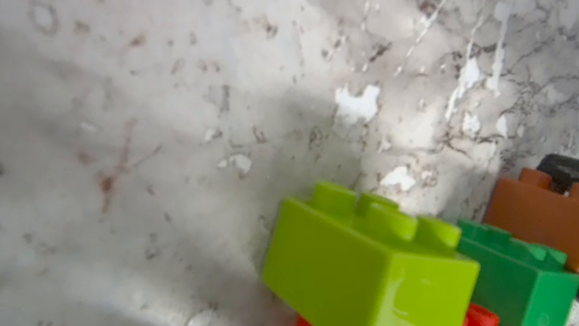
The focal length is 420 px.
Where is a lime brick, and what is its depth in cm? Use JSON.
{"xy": [365, 266], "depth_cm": 7.5}
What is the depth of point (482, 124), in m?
0.14
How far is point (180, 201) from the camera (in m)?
0.08
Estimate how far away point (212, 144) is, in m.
0.09
